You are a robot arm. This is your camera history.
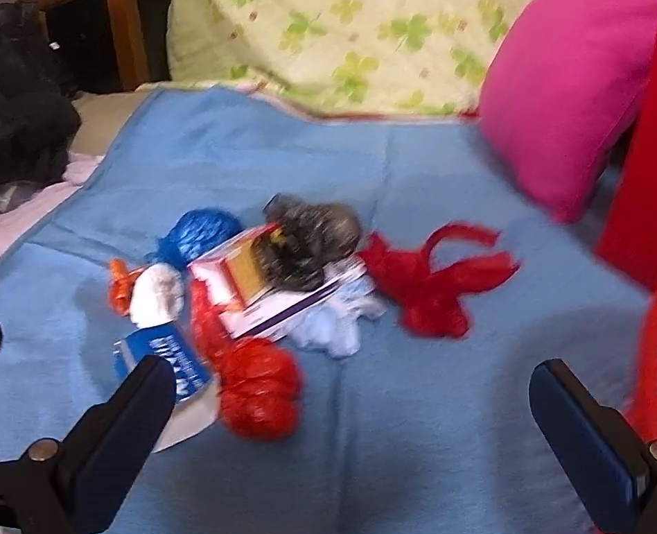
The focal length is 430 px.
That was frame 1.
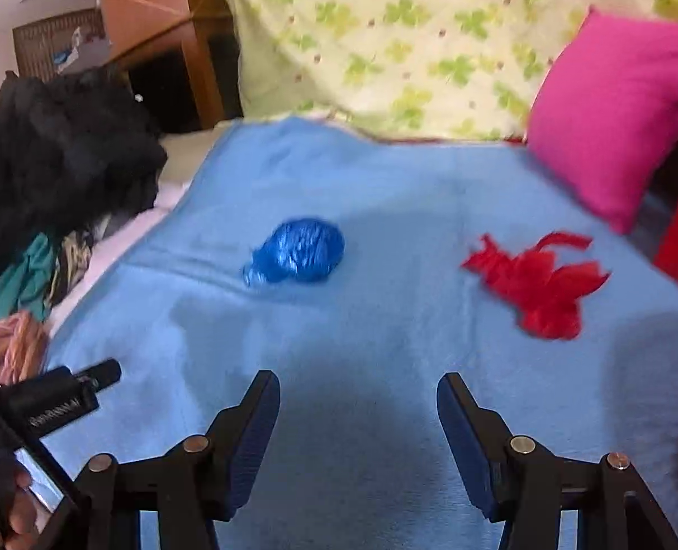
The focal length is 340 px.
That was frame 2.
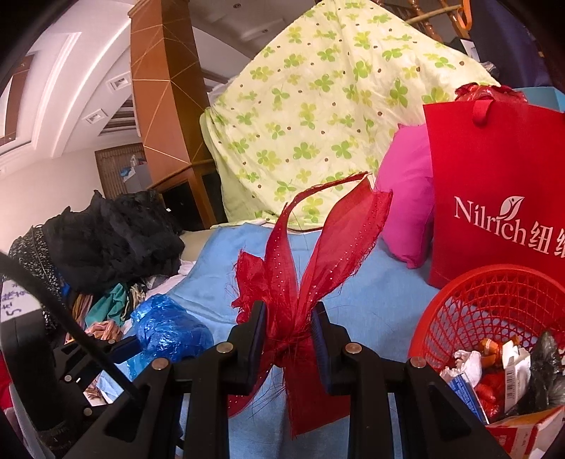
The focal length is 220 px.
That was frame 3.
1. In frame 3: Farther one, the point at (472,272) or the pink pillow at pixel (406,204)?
the pink pillow at pixel (406,204)
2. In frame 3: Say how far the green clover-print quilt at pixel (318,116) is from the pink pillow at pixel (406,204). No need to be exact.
roughly 76 cm
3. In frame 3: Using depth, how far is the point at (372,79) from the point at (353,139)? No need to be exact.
roughly 34 cm
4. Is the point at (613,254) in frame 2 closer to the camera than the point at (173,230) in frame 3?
yes
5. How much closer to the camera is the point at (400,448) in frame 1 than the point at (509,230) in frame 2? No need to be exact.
11 cm
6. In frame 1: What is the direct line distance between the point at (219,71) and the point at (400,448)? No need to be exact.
roughly 109 cm
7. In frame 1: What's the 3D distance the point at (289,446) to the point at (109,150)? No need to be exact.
roughly 67 cm
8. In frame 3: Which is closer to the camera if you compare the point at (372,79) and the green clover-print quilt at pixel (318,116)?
the point at (372,79)
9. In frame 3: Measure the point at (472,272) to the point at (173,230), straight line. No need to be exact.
roughly 115 cm
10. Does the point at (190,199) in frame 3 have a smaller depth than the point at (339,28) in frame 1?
no
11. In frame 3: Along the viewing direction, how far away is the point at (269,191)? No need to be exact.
roughly 102 cm
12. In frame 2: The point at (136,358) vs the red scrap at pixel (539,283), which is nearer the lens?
the red scrap at pixel (539,283)
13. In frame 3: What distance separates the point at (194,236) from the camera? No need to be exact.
roughly 106 cm
